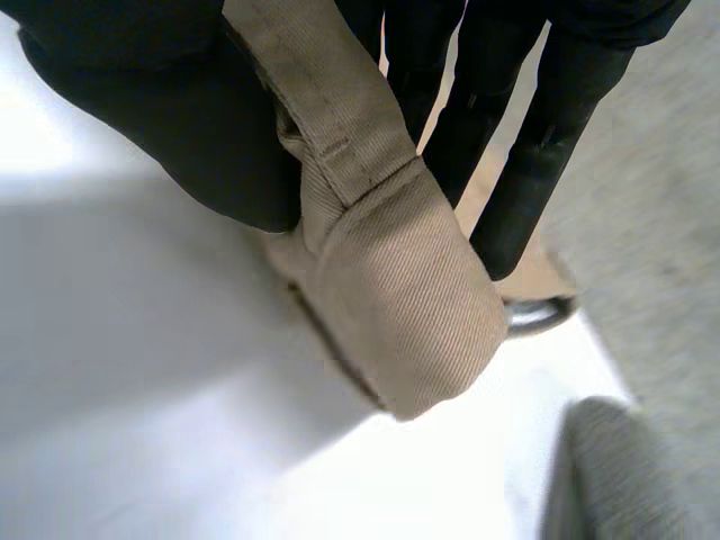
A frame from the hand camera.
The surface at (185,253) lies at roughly 15.0 cm from the camera.
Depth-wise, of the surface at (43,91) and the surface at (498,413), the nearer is the surface at (43,91).
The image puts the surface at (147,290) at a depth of 13.4 cm.
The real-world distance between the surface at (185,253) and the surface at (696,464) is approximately 64.7 cm.
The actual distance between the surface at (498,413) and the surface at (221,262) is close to 18.9 cm.
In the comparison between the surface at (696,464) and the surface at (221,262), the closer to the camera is the surface at (221,262).
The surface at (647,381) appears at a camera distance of 53.8 cm.
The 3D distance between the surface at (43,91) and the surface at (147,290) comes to 7.1 cm.
